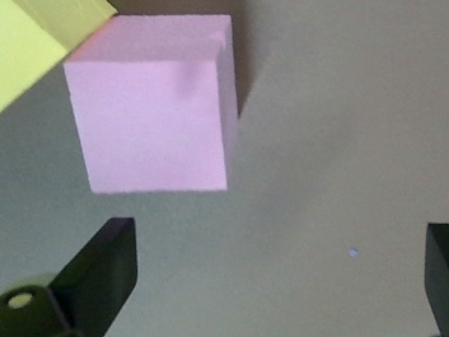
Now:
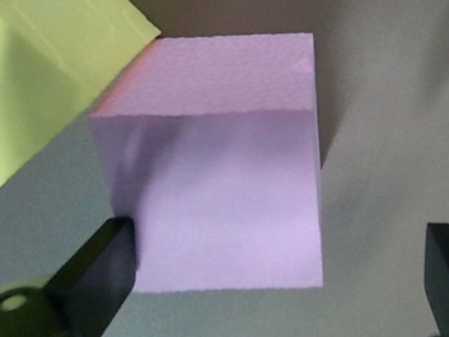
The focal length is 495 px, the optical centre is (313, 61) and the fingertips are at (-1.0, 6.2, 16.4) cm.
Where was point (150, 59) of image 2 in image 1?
[109, 29]
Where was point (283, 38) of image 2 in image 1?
[207, 18]
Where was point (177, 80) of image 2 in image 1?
[127, 43]
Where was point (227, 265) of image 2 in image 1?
[159, 172]
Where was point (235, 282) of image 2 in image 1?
[165, 185]
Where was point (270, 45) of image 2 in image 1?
[197, 22]
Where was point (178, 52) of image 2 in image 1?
[129, 25]
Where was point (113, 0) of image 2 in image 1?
out of view
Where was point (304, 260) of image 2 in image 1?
[212, 169]
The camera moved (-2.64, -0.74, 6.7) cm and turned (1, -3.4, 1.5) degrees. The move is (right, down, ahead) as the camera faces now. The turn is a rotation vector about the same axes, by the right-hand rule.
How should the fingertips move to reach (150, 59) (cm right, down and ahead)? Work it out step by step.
In image 1: (109, 29)
Lens distortion: small
Without the rotation = (109, 29) rotated by (-1, 3.4, -1.5) degrees = (142, 43)
Disparity in y = 43 - 59 = -16 px
Pixels from centre = 43 - 61 = -18 px
Depth = (focal length × move down - pixels from centre × move ahead) / disparity = (495 × (-0.74) - (-18) × 6.7) / (-16) = (-366.3 - (-120.6)) / (-16) = -245.7 / (-16) = 15.4 cm
Right of the camera = (x - centre x) × depth / focal length = (150 - 313) × 15.4 / 495 = -5.1 cm
Down from the camera = (y - centre y) × depth / focal length = (59 - 61) × 15.4 / 495 = -0.1 cm
From the fingertips = (right, down, depth) - fingertips = (-5.1, -0.1, 15.4) - (-1.0, 6.2, 16.4) = (-4.1, -6.3, -1.0) cm
If I closed now, would that point be between the fingertips? no
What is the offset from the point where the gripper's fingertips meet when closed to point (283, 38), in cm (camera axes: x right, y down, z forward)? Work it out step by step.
In image 1: (207, 18)
Lens distortion: small
Without the rotation = (207, 18) rotated by (-1, 3.4, -1.5) degrees = (237, 29)
Disparity in x = 237 - 283 = -46 px
Pixels from centre = 237 - 313 = -76 px
Depth = (focal length × move right - pixels from centre × move ahead) / disparity = (495 × (-2.64) - (-76) × 6.7) / (-46) = (-1306.8 - (-509.2)) / (-46) = -797.6 / (-46) = 17.3 cm
Right of the camera = (x - centre x) × depth / focal length = (283 - 313) × 17.3 / 495 = -1.0 cm
Down from the camera = (y - centre y) × depth / focal length = (38 - 61) × 17.3 / 495 = -0.8 cm
From the fingertips = (right, down, depth) - fingertips = (-1.0, -0.8, 17.3) - (-1.0, 6.2, 16.4) = (0.0, -7.0, 0.9) cm
If I closed now, would that point be between the fingertips? no
